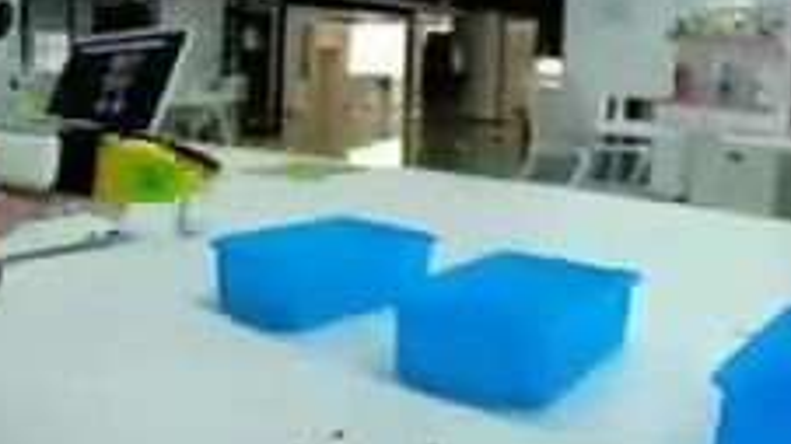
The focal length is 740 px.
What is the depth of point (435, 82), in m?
4.560
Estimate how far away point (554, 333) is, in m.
0.422
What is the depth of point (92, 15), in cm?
471.5
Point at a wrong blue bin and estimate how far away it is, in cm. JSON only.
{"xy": [302, 274], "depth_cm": 53.5}
